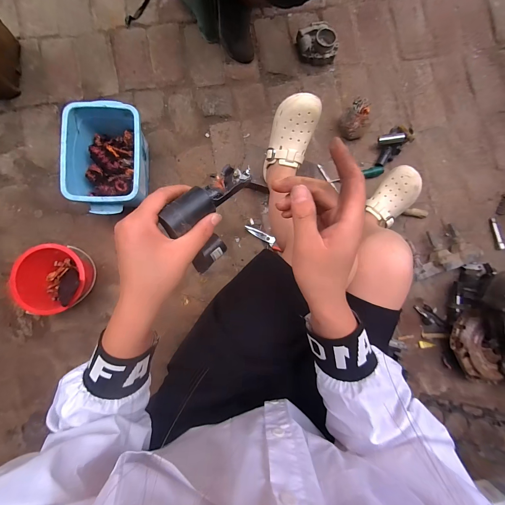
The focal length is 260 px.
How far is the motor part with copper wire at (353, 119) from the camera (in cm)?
82.0
